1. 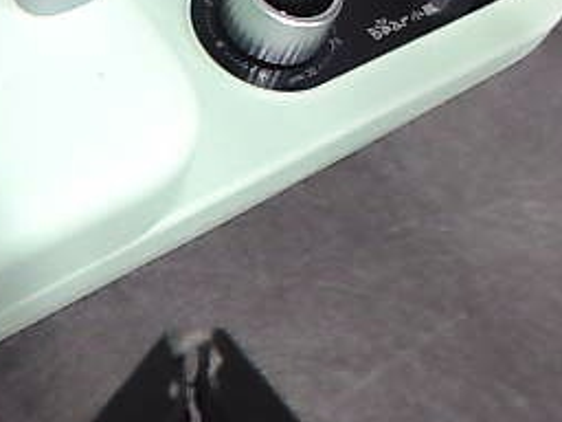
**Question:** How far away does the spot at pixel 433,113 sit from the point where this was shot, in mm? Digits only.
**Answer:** 384

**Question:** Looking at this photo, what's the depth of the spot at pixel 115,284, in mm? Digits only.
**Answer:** 311

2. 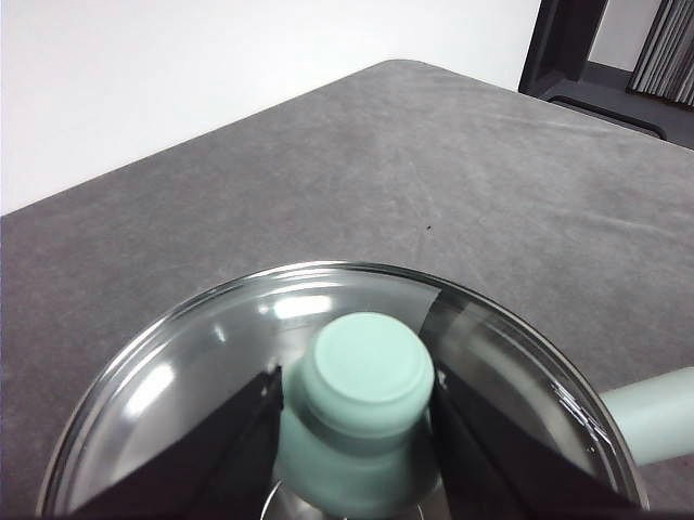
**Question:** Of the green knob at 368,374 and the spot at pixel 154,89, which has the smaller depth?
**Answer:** green knob at 368,374

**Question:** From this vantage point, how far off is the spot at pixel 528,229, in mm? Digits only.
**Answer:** 470

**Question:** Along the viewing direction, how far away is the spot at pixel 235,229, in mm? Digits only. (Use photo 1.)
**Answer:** 334

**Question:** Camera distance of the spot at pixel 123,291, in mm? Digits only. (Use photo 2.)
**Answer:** 371

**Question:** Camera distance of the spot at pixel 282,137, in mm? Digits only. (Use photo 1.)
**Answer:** 284

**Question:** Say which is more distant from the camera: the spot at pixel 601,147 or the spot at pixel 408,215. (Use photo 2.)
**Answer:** spot at pixel 601,147

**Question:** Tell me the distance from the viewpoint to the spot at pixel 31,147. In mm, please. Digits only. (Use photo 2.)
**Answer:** 425

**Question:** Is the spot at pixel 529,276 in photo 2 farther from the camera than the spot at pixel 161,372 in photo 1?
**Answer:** yes

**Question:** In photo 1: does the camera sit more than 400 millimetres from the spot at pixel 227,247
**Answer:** no

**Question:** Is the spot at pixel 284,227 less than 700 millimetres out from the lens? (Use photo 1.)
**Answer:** yes

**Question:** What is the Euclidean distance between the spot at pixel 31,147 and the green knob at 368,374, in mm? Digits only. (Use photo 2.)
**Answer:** 440

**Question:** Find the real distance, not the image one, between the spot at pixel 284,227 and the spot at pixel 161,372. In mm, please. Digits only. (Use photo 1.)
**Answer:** 233

